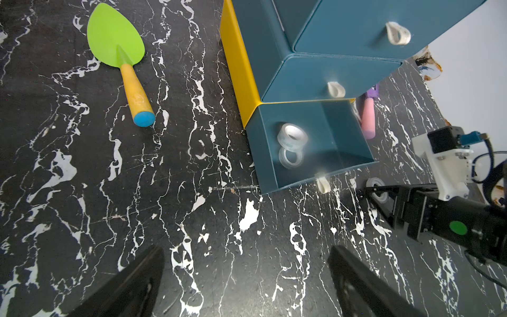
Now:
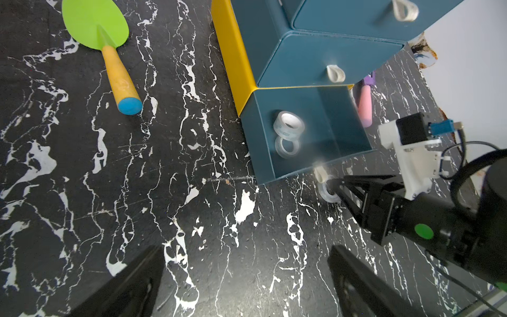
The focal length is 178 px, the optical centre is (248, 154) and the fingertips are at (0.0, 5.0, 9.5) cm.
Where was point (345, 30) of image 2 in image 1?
[343, 51]
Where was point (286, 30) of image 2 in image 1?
[288, 53]
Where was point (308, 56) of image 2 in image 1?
[310, 74]
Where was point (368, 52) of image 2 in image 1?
[367, 69]
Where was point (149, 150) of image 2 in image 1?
[160, 160]
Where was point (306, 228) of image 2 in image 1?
[309, 238]
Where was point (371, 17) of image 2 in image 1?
[367, 40]
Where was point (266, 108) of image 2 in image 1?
[270, 121]
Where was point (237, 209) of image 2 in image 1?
[241, 217]
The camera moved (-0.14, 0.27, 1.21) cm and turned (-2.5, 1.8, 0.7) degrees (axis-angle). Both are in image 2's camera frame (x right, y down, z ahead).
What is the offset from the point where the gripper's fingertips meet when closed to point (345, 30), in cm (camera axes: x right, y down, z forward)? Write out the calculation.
Match in image 1: (343, 51)
Lens distortion: small
Without the rotation = (343, 51) rotated by (2.5, -1.8, -0.7) degrees = (337, 41)
Shift in y = 41 - 30 = 11 px
Pixels from centre = 41 - 154 = -113 px
Depth = (focal length * move down - pixels from centre * move ahead) / shift = (178 * 0.27 - (-113) * 1.21) / 11 = (48.06 - (-136.73)) / 11 = 184.79 / 11 = 16.8 cm
Right of the camera: about 9.3 cm
Down from the camera: about -11.1 cm
Offset = (right, down, depth) - fingertips = (9.3, -11.1, 16.8) - (0.0, 5.0, 9.5) = (9.3, -16.1, 7.3) cm
Is that point where the fingertips would close? no
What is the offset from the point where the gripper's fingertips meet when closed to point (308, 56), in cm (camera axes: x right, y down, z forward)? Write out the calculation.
Match in image 1: (310, 74)
Lens distortion: small
Without the rotation = (310, 74) rotated by (2.5, -1.8, -0.7) degrees = (304, 65)
Shift in y = 65 - 56 = 9 px, too small to triangulate
Estimated depth: about 18.7 cm
Right of the camera: about 6.4 cm
Down from the camera: about -9.7 cm
Offset = (right, down, depth) - fingertips = (6.4, -9.7, 18.7) - (0.0, 5.0, 9.5) = (6.4, -14.7, 9.2) cm
Is that point where the fingertips would close? no
